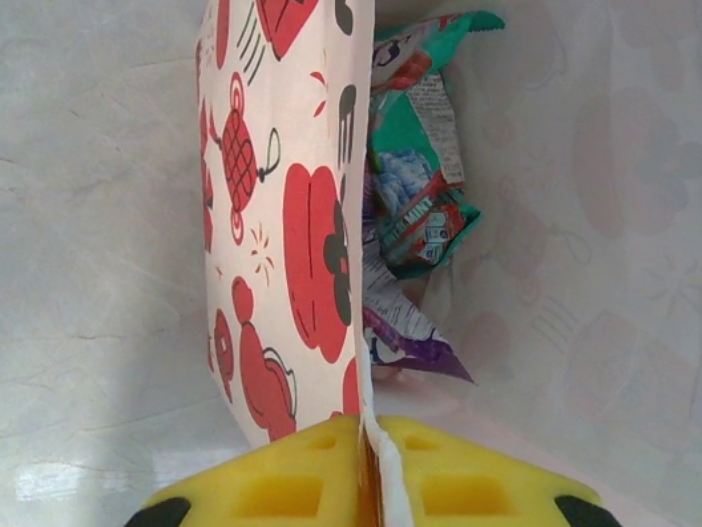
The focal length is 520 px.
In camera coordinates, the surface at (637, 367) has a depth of 0.196 m.
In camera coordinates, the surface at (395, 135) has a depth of 0.238 m.
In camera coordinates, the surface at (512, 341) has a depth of 0.265 m.
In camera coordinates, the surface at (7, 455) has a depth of 0.287 m.
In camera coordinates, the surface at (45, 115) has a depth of 0.278 m.
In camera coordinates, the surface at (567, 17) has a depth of 0.197 m.
